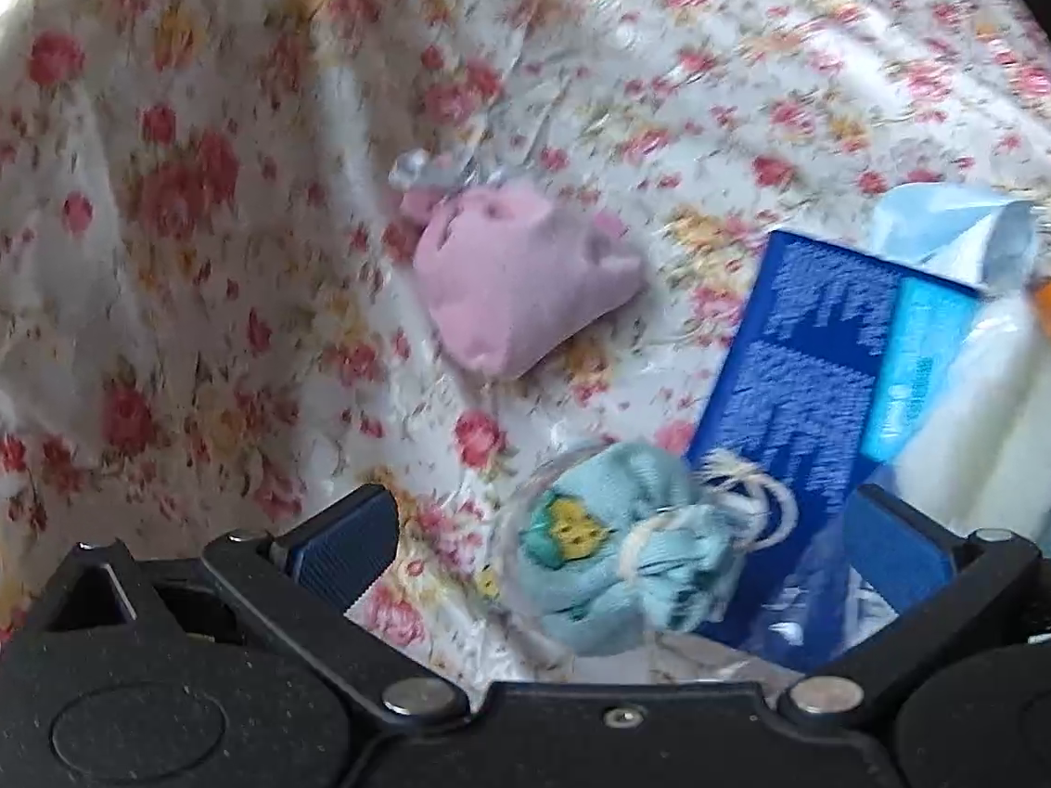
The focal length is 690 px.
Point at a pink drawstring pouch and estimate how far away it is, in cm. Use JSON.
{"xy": [514, 272], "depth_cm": 26.0}
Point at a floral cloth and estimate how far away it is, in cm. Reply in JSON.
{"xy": [153, 326], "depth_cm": 19.2}
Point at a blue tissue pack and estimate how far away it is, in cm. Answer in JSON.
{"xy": [843, 351], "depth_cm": 21.7}
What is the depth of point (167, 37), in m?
0.207
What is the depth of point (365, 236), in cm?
28.6
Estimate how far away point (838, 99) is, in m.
0.369
